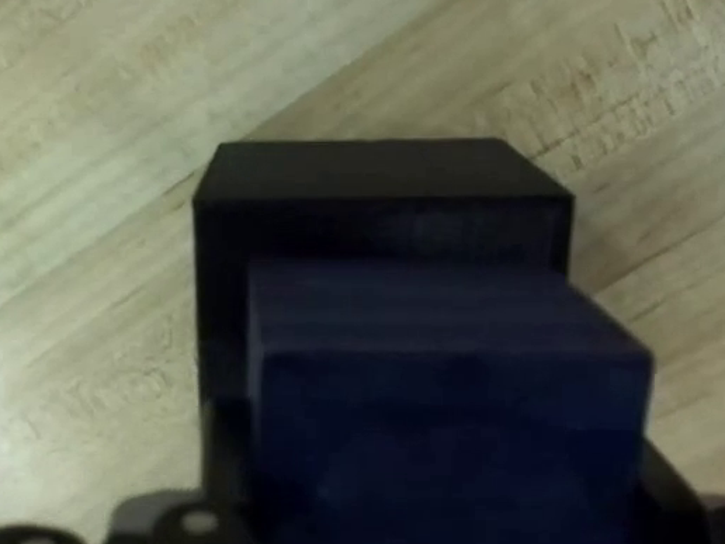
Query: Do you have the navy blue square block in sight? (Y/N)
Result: Y.
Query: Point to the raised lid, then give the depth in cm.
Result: Not in the image.
